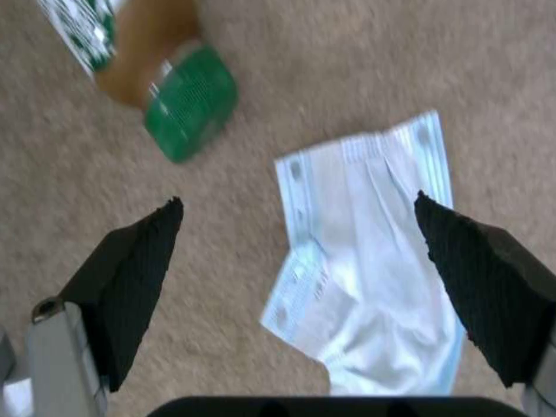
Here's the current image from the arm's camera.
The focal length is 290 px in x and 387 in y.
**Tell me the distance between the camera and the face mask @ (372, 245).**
The depth is 14.9cm.

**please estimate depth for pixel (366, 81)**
14.9cm.

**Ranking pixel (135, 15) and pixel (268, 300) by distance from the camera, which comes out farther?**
Pixel (268, 300).

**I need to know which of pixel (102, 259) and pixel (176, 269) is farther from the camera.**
That's pixel (176, 269).

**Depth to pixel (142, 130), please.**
15.8cm, roughly.

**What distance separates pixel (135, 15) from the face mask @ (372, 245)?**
Estimated: 12.9cm.

